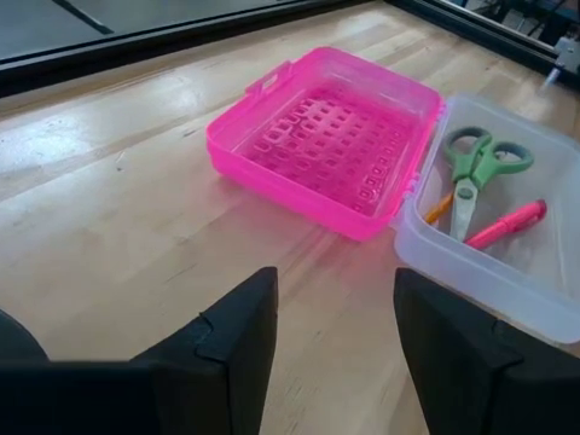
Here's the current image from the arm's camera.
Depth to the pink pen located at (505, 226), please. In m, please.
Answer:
Its depth is about 0.27 m.
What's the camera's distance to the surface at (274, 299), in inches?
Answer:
About 4 in.
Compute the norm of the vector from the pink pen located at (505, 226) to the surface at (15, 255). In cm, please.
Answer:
It's about 30 cm.
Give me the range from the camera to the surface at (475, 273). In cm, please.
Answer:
It's roughly 22 cm from the lens.
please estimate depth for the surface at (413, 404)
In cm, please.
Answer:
Looks like 18 cm.
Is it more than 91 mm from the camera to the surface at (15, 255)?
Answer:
Yes
